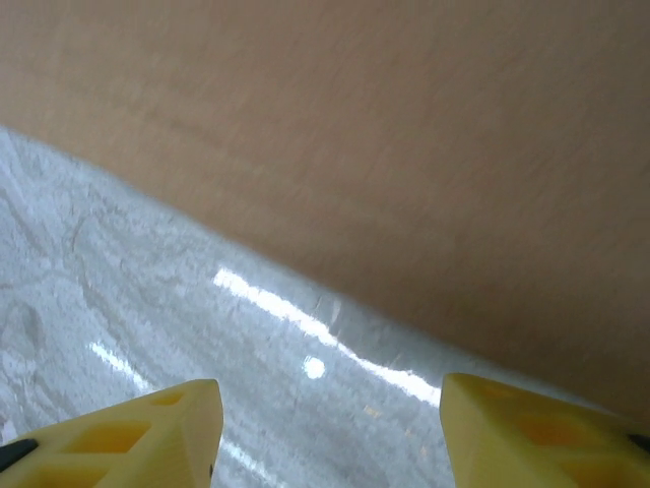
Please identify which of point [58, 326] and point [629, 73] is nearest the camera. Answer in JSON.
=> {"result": "point [629, 73]"}
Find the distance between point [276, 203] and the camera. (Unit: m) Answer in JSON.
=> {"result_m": 0.131}
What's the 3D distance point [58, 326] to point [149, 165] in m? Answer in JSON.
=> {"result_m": 0.093}
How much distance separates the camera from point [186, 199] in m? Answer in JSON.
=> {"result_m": 0.145}
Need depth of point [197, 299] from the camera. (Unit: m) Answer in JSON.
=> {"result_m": 0.148}
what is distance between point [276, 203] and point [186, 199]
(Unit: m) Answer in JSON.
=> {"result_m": 0.037}
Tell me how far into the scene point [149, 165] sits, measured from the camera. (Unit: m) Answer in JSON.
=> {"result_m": 0.149}
